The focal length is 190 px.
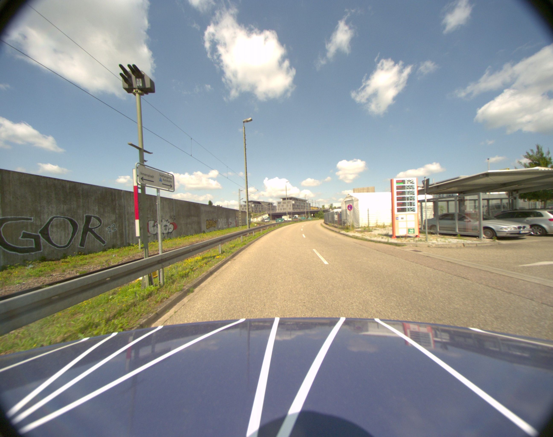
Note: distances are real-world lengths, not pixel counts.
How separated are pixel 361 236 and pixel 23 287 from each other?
55.4ft

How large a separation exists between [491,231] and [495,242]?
3.97 ft

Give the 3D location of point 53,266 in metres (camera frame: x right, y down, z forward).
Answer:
(-10.08, 2.05, 8.75)

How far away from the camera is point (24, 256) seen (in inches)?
328

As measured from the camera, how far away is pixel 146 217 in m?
15.6

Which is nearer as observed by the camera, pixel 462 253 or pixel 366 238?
pixel 462 253

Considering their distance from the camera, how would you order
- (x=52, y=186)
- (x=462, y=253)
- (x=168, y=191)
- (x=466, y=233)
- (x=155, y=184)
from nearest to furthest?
(x=155, y=184) < (x=168, y=191) < (x=462, y=253) < (x=52, y=186) < (x=466, y=233)

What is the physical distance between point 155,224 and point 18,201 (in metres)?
8.55

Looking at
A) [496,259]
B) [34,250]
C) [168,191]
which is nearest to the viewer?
[168,191]

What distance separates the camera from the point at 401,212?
37.8 ft

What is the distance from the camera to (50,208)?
367 inches

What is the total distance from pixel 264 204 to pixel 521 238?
6220 centimetres

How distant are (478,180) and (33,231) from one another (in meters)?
20.9

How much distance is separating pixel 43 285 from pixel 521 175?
19.8 metres

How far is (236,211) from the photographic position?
4381 centimetres

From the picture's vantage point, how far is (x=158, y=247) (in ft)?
44.1

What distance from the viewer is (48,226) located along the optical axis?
9213mm

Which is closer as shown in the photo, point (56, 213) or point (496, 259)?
point (496, 259)

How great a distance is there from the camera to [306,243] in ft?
41.8

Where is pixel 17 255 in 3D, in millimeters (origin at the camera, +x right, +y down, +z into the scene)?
(-10912, 1481, 8147)

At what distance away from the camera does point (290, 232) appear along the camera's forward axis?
22.5 metres

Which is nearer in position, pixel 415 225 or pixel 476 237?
pixel 476 237

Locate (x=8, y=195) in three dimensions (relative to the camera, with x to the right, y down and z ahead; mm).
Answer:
(-10979, -1016, 7906)
